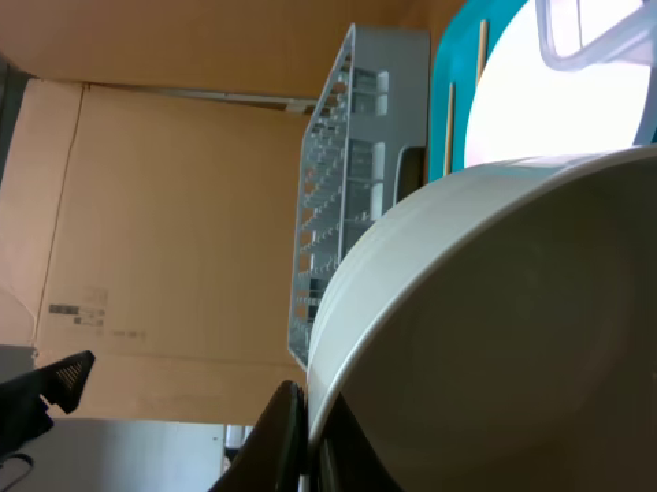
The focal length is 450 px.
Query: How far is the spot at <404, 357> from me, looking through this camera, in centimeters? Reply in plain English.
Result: The spot at <404, 357> is at a depth of 13.0 centimeters.
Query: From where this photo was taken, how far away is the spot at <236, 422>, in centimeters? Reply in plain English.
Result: The camera sees the spot at <236, 422> at a depth of 104.1 centimeters.
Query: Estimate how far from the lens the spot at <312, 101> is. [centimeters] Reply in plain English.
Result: The camera is separated from the spot at <312, 101> by 108.5 centimeters.
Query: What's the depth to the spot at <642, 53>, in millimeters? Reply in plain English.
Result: Along the camera's viewing axis, the spot at <642, 53> is 165 millimeters out.
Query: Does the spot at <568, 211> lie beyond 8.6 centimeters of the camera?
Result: yes
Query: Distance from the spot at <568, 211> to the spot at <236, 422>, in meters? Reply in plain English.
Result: The vector from the spot at <236, 422> to the spot at <568, 211> has a length of 1.056 meters.
